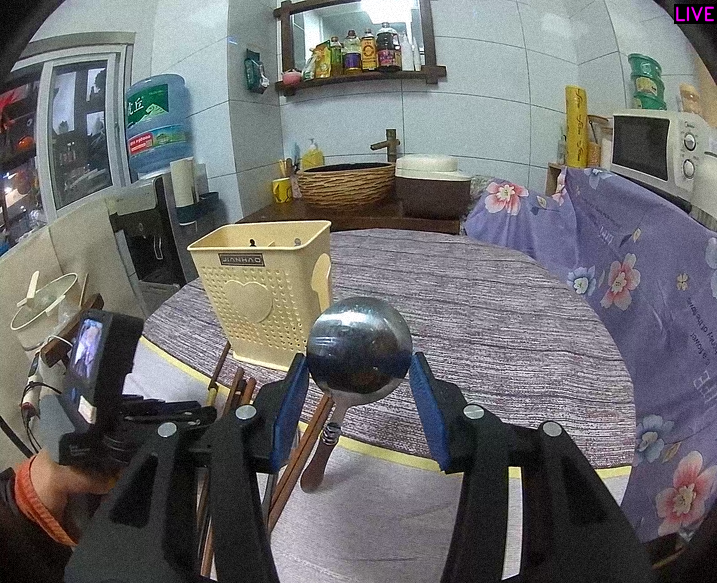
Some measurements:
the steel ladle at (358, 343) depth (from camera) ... 11.4 cm
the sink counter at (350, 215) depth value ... 85.8 cm
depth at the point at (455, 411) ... 8.0 cm
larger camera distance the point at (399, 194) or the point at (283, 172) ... The point at (283, 172)
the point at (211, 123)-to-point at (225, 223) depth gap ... 21.2 cm
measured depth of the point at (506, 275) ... 44.9 cm
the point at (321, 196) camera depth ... 87.7 cm
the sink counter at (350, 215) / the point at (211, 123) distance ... 67.9 cm
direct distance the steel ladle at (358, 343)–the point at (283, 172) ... 128.6 cm
